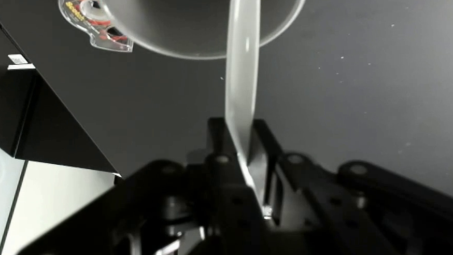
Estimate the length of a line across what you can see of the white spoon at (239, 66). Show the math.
Real span ≈ 1.3 cm
Endpoints: (226, 66), (258, 67)
Span in the image = √((258 − 226)² + (67 − 66)²) = 32 px
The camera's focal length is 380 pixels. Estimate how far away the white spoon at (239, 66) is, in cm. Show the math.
Distance from the camera = focal length × real span / span in the image = 380 × 1.3 / 32 = 15.4 cm
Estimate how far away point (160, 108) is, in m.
0.505
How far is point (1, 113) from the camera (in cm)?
104.5
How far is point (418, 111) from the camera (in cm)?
45.5
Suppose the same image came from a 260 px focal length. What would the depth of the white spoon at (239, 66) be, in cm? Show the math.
Distance from the camera = focal length × real span / span in the image = 260 × 1.3 / 32 = 10.6 cm
